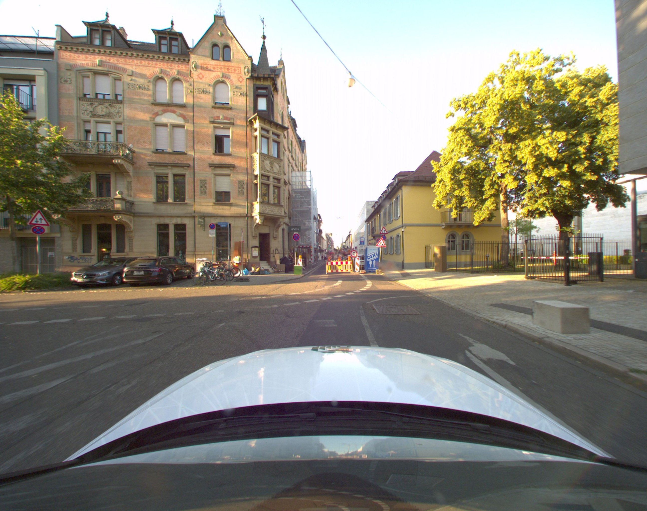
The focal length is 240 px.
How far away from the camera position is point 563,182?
14.5 meters

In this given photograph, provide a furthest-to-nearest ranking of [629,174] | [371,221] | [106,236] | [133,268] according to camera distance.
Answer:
[371,221]
[106,236]
[133,268]
[629,174]

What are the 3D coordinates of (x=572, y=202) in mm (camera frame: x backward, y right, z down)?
(-16413, 16557, -3454)

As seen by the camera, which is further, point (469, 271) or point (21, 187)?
point (469, 271)

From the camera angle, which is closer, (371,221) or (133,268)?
(133,268)

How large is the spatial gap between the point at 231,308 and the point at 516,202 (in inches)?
915

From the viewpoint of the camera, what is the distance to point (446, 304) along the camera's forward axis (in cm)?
768

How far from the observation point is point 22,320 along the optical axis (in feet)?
20.1

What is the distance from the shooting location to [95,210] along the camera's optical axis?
17.7 m

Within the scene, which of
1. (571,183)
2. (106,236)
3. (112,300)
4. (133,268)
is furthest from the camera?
(106,236)

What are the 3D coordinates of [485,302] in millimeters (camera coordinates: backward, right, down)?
(-7674, 4982, 1512)

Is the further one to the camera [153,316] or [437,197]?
[437,197]

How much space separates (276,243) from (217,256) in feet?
15.3

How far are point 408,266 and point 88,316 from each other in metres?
20.7

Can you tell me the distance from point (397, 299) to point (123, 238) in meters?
20.2

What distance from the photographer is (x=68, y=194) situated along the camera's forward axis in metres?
12.8

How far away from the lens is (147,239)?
59.0 feet

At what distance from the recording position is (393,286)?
11.9 meters

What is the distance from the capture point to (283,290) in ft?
34.3

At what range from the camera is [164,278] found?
12.0 m

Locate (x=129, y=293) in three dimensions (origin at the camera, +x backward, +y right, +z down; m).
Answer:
(-10.73, -8.82, 1.71)

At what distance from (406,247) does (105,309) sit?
20344 millimetres

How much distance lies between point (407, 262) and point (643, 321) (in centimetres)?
1713
